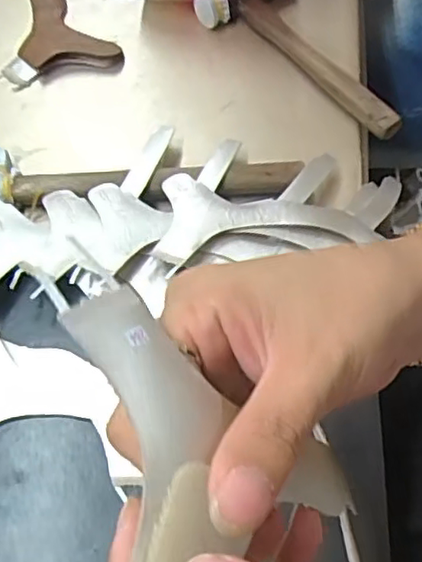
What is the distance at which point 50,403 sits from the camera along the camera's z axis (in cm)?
40.4

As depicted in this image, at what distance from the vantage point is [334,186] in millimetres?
518

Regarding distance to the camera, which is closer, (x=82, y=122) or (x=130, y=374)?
(x=130, y=374)

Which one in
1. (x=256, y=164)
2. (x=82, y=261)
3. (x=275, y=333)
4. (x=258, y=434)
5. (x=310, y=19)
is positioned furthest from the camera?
(x=310, y=19)

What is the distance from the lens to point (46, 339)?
43.4 cm

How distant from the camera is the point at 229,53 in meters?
0.591

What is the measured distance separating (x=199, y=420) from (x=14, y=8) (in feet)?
1.855

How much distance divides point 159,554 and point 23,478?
0.280 meters

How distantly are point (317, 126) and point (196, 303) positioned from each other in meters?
0.394

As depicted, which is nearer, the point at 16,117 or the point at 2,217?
the point at 2,217

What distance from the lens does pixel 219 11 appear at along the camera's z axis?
59.5cm

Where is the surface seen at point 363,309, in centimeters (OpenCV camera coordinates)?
(4.6, 0.9, 18.4)

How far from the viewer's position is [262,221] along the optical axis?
461 millimetres

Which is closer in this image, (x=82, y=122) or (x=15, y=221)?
(x=15, y=221)

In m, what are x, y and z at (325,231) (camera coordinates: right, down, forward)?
(0.084, -0.034, 0.452)

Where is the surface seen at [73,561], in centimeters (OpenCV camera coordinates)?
(-8.2, 16.8, 35.4)

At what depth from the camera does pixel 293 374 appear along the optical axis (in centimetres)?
17.0

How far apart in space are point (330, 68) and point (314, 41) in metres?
0.088

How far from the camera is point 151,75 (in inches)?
22.94

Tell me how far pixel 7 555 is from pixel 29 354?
5.07 inches

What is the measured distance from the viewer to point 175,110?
554 mm

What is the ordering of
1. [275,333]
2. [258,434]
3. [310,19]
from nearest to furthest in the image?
[258,434]
[275,333]
[310,19]

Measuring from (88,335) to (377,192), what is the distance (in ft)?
1.335
